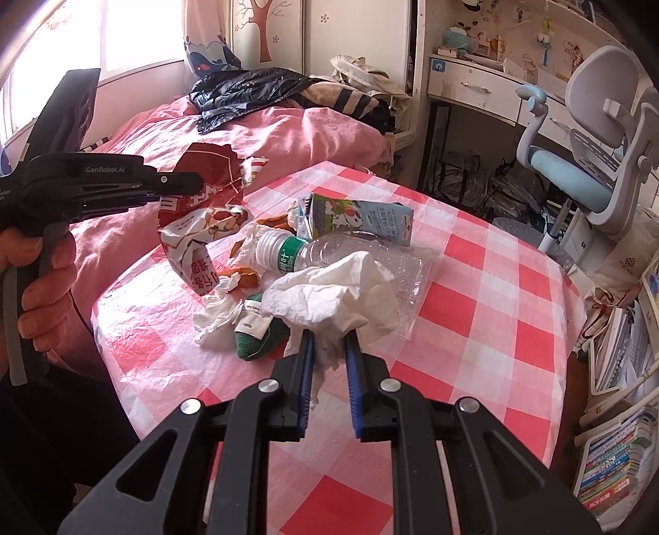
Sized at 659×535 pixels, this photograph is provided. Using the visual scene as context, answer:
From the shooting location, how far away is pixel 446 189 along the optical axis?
122.0 cm

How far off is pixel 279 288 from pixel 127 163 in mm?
116

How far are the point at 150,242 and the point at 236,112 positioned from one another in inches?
19.40

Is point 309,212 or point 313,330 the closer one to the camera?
point 313,330

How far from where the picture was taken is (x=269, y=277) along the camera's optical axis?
262mm

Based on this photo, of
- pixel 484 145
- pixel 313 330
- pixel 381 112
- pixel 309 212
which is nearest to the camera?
pixel 313 330

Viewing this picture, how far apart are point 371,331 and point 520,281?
26.9 cm

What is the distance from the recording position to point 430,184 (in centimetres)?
126.2

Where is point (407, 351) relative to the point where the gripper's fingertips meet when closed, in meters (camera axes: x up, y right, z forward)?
(-0.028, 0.066, 0.075)

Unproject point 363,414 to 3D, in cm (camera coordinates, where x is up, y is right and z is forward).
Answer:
(-4.1, 1.0, 6.8)

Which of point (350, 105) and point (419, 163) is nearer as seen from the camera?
point (350, 105)

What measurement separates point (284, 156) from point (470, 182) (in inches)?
44.11

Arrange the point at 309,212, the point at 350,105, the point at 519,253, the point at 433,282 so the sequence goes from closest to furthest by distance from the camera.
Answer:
the point at 309,212
the point at 433,282
the point at 519,253
the point at 350,105

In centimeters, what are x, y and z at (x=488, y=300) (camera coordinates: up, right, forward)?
(-2.6, 17.8, 24.3)

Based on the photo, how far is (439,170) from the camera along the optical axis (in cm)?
119.9

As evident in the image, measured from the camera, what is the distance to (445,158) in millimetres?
1209

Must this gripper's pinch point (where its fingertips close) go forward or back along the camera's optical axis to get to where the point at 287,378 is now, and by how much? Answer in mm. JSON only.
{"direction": "back", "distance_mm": 46}

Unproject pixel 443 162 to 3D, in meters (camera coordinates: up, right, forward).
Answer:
(0.616, 0.618, 1.173)

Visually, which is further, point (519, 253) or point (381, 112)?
point (381, 112)

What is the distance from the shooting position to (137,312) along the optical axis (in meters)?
0.214

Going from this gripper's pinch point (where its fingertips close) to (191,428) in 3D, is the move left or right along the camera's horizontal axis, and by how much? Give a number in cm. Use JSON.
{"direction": "left", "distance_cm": 3.9}

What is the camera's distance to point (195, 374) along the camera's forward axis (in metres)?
0.179

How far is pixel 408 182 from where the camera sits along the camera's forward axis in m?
1.173

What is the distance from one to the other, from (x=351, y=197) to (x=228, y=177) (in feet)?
0.782

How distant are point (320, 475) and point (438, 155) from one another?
4.924ft

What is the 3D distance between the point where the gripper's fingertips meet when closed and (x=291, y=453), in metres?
0.090

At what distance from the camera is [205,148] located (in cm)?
17.4
